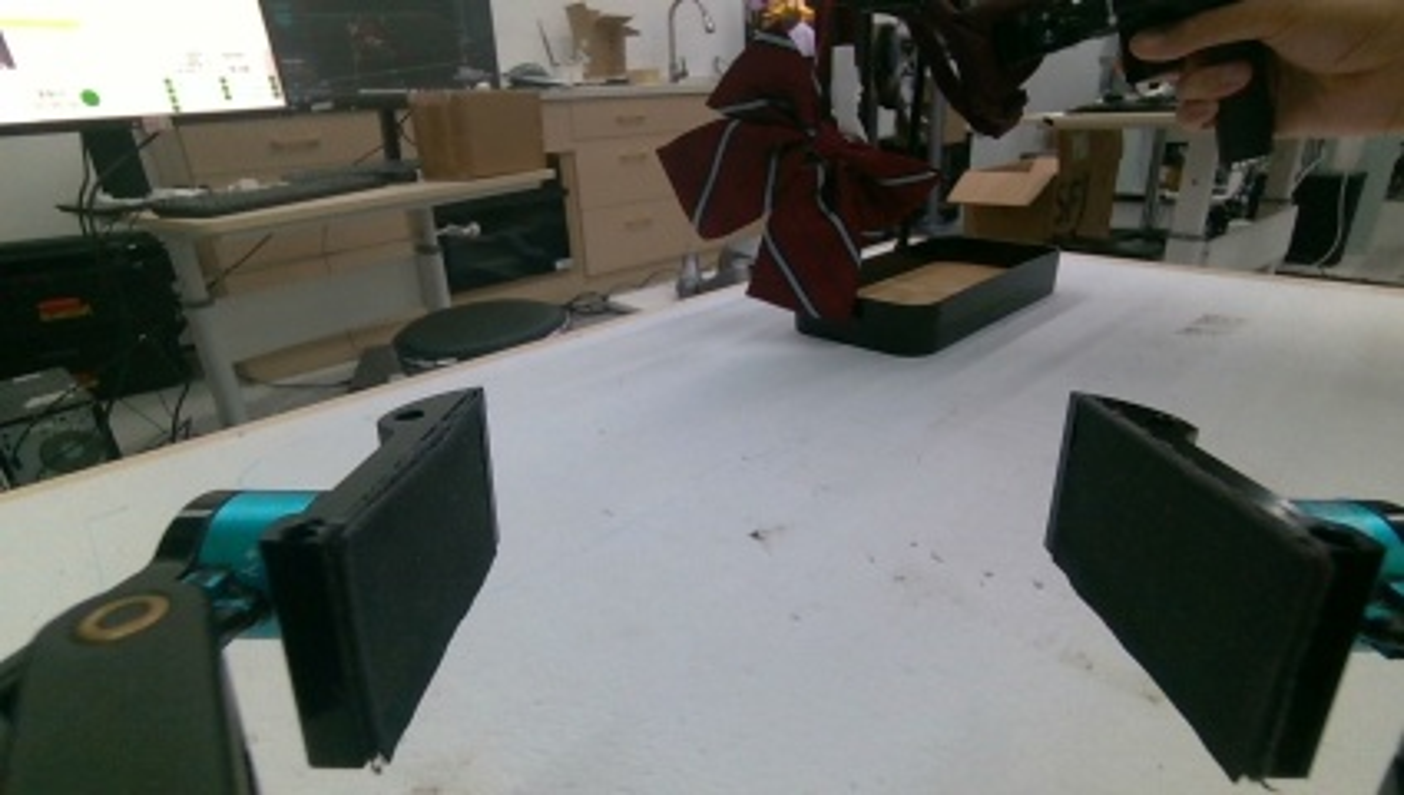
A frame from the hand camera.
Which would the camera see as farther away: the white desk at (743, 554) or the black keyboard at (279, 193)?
The black keyboard.

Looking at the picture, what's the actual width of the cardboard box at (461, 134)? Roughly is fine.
18 centimetres.

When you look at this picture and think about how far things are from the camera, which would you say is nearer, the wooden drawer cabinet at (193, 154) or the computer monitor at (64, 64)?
The computer monitor.

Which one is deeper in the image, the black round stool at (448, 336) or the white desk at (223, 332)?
The white desk.

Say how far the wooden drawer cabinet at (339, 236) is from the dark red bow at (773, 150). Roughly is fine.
214 centimetres.

